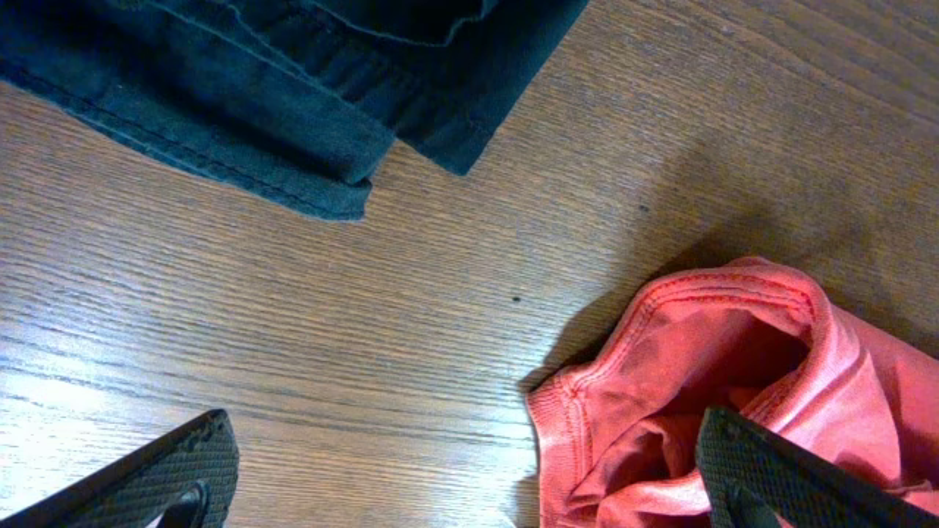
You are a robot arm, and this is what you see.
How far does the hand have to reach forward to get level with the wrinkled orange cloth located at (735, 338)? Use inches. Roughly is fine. The forward offset of the wrinkled orange cloth located at (735, 338) from the gripper's fingertips along the gripper's pointing direction is 3 inches.
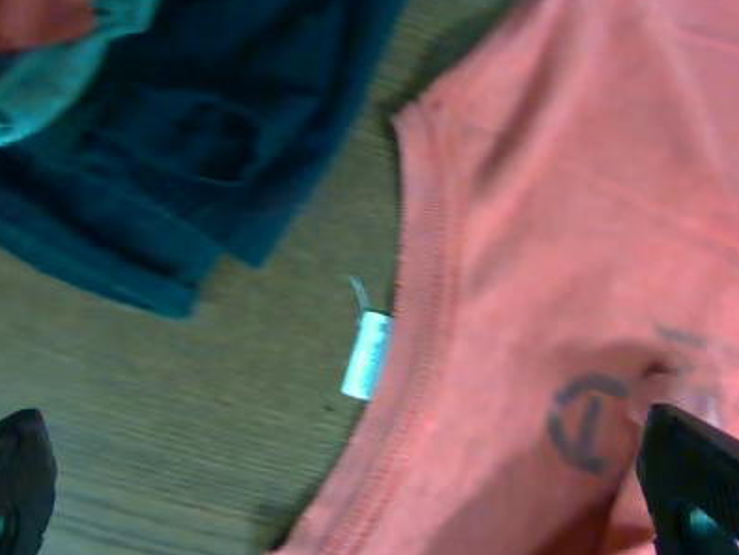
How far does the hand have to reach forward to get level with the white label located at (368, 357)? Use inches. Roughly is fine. The forward offset of the white label located at (368, 357) from the gripper's fingertips along the gripper's pointing direction is 4 inches.
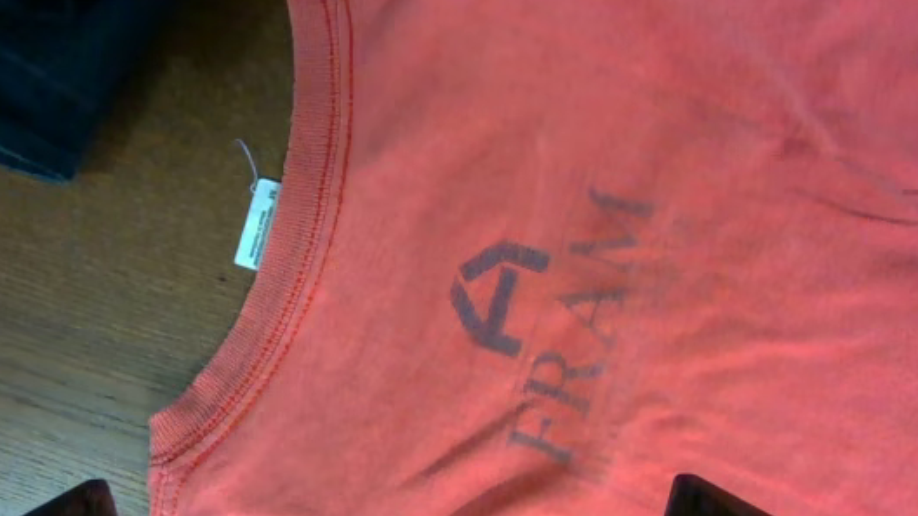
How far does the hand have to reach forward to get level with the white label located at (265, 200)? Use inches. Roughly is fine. The forward offset of the white label located at (265, 200) from the gripper's fingertips along the gripper's pointing direction is 5 inches.
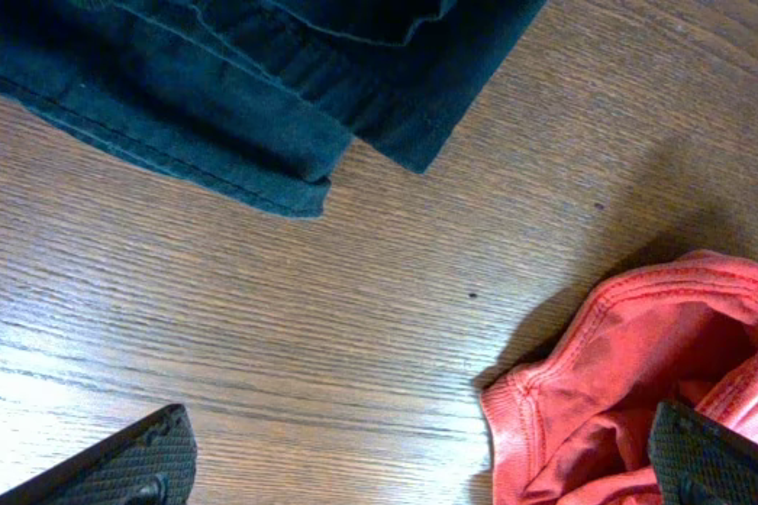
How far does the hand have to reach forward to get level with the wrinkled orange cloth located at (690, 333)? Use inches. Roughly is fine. The forward offset of the wrinkled orange cloth located at (690, 333) from the gripper's fingertips along the gripper's pointing direction is 3 inches.
